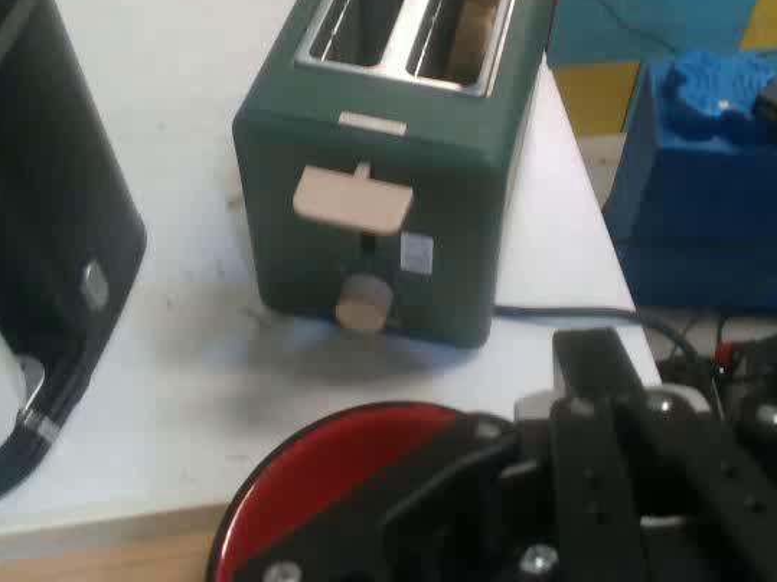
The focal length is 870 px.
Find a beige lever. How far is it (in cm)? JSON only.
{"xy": [348, 200], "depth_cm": 38.0}
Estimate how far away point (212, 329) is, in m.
0.510
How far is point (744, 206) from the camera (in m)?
1.046
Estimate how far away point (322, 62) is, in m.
0.411
